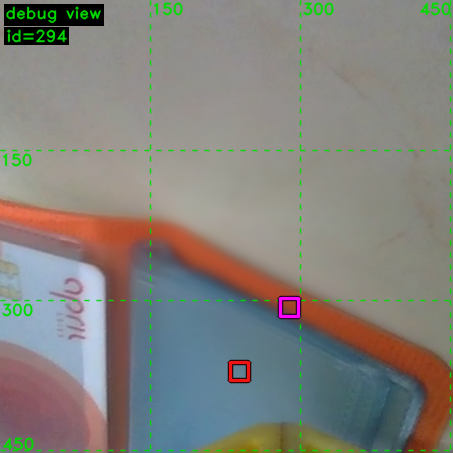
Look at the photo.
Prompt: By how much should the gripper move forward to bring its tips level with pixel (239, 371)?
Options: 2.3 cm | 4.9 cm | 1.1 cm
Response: 2.3 cm

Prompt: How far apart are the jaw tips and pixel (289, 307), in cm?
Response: 2.8 cm.

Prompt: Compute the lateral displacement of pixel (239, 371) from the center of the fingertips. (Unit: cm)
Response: Left: 0.9 cm.

